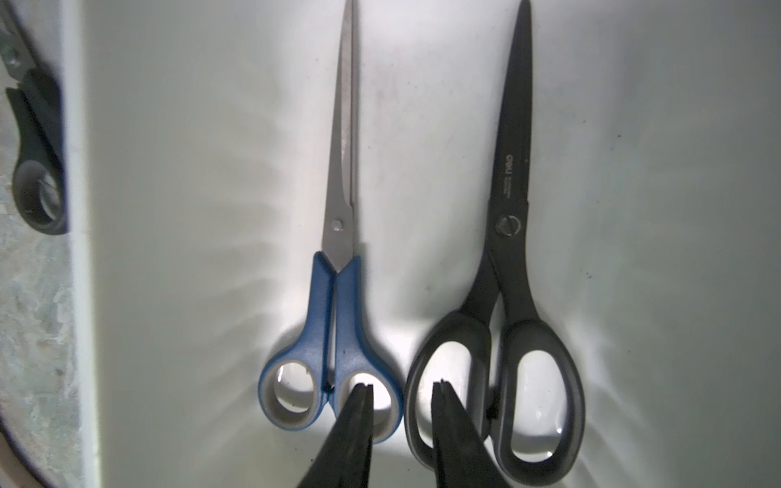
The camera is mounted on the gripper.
<question>In the picture, if the black scissors near x=527, y=334 slid a little to the left, would the sideways gap between the black scissors near x=527, y=334 and the navy-handled scissors near x=337, y=263 widen?</question>
<answer>no</answer>
<question>An arrow drawn on the photo from the navy-handled scissors near x=337, y=263 to the black scissors near x=527, y=334 points which way horizontally, right or left?</question>
<answer>right</answer>
